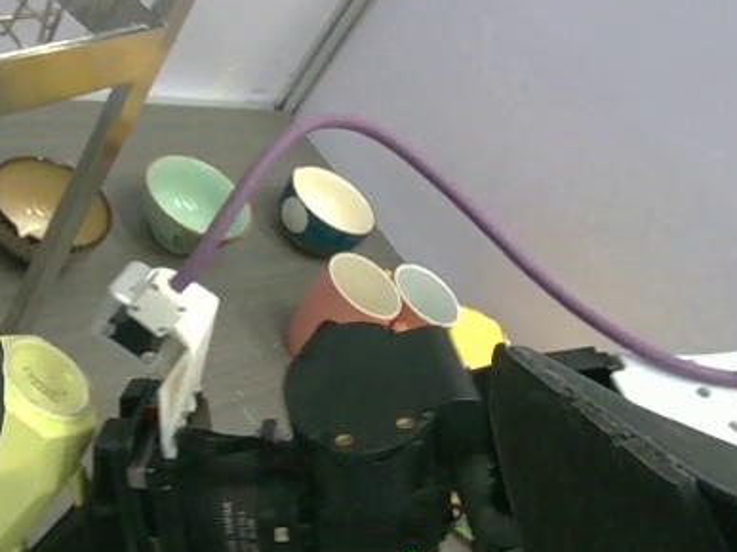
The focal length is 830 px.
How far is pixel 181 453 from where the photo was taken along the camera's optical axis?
0.351 meters

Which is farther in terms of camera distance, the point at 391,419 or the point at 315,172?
the point at 315,172

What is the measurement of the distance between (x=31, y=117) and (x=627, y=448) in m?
0.863

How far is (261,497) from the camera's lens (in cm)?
34.8

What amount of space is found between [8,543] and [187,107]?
0.757m

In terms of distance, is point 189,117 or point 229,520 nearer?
point 229,520

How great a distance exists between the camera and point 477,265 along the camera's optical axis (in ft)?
3.487

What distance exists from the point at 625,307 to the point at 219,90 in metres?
0.584

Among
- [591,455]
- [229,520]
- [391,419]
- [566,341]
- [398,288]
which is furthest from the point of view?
[566,341]

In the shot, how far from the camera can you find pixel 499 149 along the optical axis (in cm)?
102.9

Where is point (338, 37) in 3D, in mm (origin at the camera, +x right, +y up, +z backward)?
(-45, 334, -1146)

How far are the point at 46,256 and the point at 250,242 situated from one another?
1.582ft

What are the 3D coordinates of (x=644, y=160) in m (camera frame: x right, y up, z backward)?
(0.292, 0.125, -0.927)

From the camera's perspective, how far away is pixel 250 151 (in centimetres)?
105.3

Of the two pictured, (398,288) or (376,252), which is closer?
(398,288)

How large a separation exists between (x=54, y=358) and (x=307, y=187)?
2.023 feet

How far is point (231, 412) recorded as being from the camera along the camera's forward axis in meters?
0.734

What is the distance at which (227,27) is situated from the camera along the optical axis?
1.024 metres

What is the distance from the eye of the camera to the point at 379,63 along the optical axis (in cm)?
112.4

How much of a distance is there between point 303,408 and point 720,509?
222 mm

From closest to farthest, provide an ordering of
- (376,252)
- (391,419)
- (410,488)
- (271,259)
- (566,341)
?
(391,419)
(410,488)
(271,259)
(566,341)
(376,252)

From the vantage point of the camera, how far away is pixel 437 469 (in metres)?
0.333

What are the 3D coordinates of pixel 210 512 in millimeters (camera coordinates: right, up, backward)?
(-68, -101, -348)
